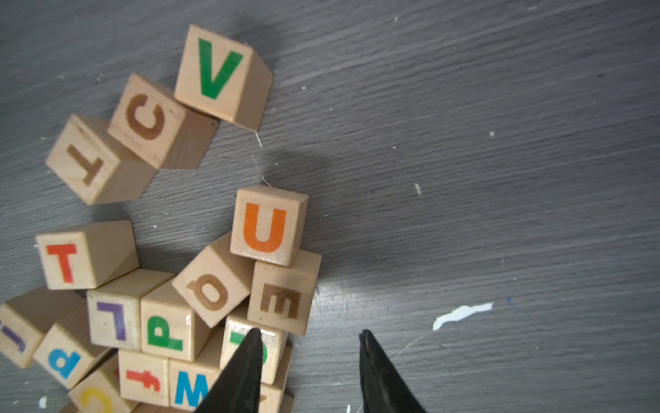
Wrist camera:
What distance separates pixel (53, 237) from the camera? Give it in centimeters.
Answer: 11.7 cm or so.
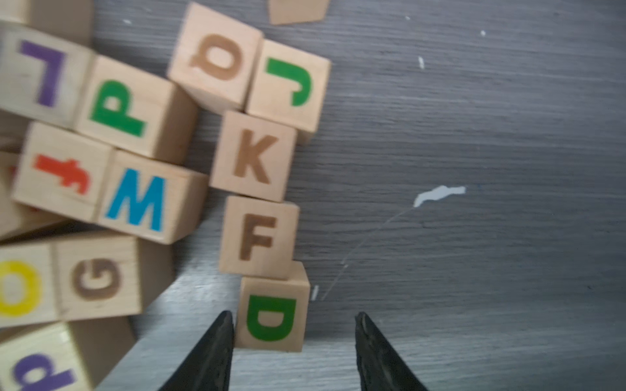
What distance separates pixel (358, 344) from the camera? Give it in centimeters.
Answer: 8.9 cm or so.
